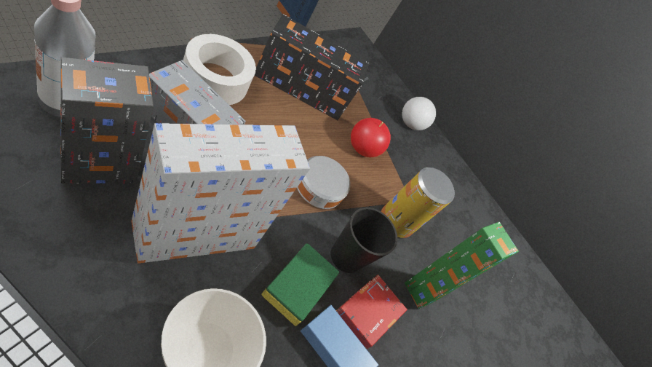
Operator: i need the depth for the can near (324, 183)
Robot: Approx. 29.2 inches
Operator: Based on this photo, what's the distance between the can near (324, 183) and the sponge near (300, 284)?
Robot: Approx. 6.8 inches
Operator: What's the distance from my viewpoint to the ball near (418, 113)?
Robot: Approx. 36.1 inches
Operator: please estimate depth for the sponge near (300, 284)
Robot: Approx. 25.1 inches
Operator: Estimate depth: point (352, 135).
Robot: Approx. 32.9 inches
